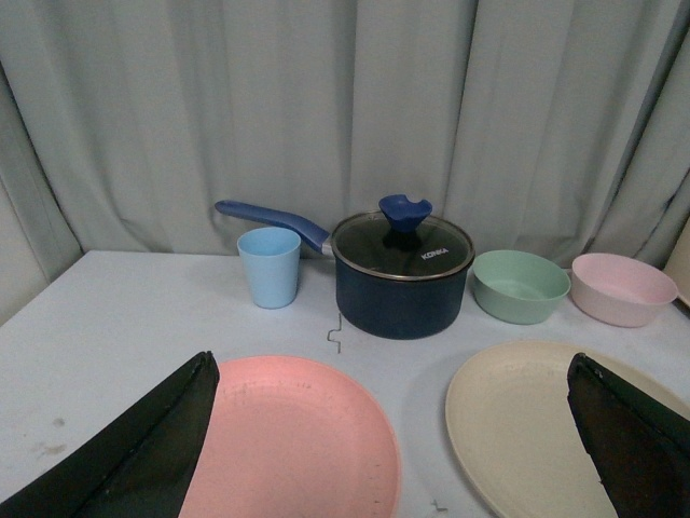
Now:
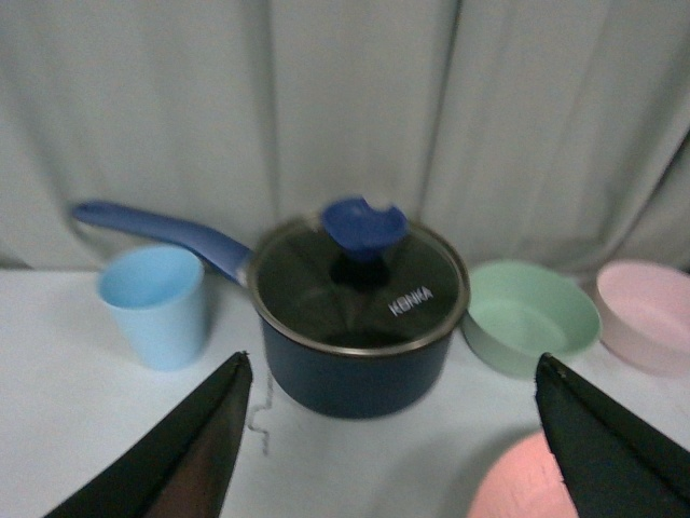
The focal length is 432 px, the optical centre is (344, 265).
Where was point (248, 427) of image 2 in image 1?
[327, 339]
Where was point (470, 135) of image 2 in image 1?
[475, 158]
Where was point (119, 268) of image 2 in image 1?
[248, 238]
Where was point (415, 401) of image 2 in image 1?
[438, 330]
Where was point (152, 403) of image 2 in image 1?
[264, 324]
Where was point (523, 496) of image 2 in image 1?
[506, 374]
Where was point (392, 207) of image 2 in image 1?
[424, 200]
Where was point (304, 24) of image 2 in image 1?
[372, 91]
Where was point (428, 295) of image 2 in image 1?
[446, 251]
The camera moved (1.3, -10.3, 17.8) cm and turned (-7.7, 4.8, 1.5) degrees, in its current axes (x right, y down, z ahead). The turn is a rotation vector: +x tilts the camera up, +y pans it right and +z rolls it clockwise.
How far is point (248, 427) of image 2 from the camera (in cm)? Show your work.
Same point in image 1: (327, 339)
Lens distortion: small
Corrected for the turn = (327, 339) rotated by (7.7, -4.8, -1.5) degrees = (292, 281)
Parallax in y = 281 − 427 = -146 px
Pixels from centre = 281 − 265 = 16 px
Depth = (focal length × move down − pixels from centre × move ahead) / parallax = (432 × (-10.3) − 16 × 17.8) / (-146) = (-4449.6 − 284.8) / (-146) = -4734.4 / (-146) = 32.4 cm
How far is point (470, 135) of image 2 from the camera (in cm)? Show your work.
Same point in image 1: (475, 158)
Lens distortion: small
Corrected for the turn = (475, 158) rotated by (7.7, -4.8, -1.5) degrees = (437, 94)
Parallax in y = 94 − 135 = -41 px
Pixels from centre = 94 − 265 = -171 px
Depth = (focal length × move down − pixels from centre × move ahead) / parallax = (432 × (-10.3) − (-171) × 17.8) / (-41) = (-4449.6 − (-3043.8)) / (-41) = -1405.8 / (-41) = 34.3 cm
